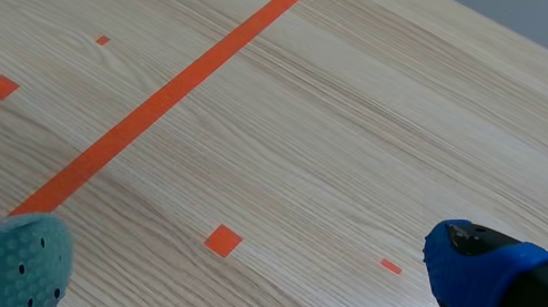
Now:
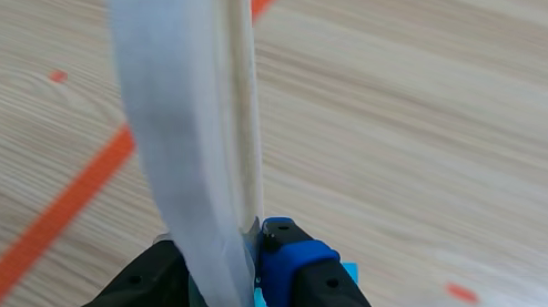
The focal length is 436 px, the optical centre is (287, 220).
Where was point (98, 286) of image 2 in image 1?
[122, 216]
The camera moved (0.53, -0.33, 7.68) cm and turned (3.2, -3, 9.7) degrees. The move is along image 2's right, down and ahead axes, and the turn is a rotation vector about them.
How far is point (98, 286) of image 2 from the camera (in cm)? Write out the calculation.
Match in image 1: (122, 216)
Lens distortion: small
Corrected for the turn = (122, 216) rotated by (-3.2, 3, -9.7) degrees = (151, 266)
Disparity in x = 151 − 98 = 53 px
Pixels from centre = 151 − 287 = -136 px
Depth = (focal length × move right − pixels from centre × move ahead) / disparity = (436 × 0.53 − (-136) × 7.68) / 53 = (231.08 − (-1044.48)) / 53 = 1275.56 / 53 = 24.1 cm
